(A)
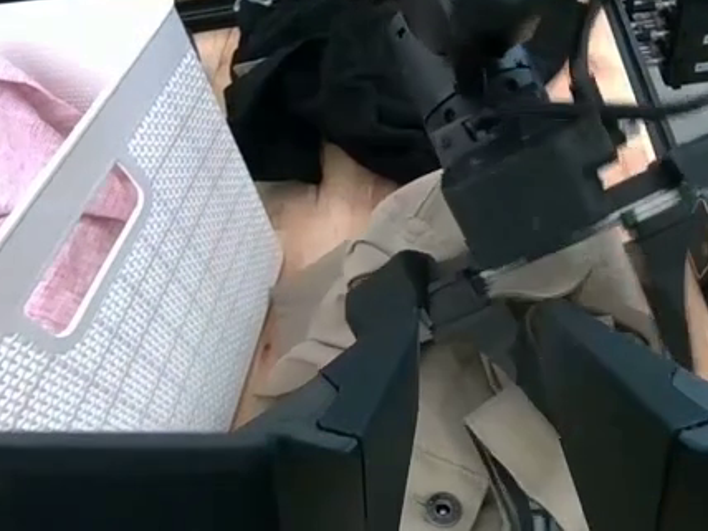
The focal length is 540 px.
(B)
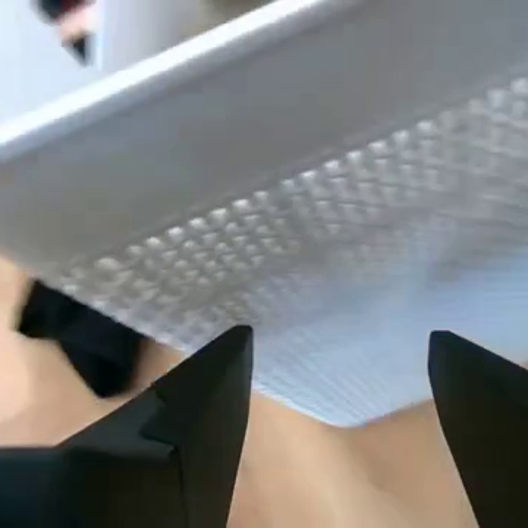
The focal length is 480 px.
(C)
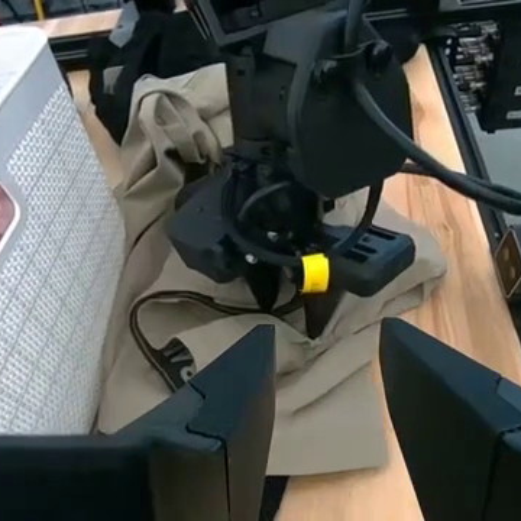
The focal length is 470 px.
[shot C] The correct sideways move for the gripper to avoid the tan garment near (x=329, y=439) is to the left.
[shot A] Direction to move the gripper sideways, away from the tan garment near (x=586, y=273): left.
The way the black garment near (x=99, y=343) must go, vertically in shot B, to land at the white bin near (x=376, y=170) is up.
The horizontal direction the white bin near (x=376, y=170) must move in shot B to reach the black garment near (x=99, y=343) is left.
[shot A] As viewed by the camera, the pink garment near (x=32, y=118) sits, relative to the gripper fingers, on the left.
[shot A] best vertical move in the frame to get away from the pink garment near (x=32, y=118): down
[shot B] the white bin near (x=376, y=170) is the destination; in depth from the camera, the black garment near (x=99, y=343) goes closer
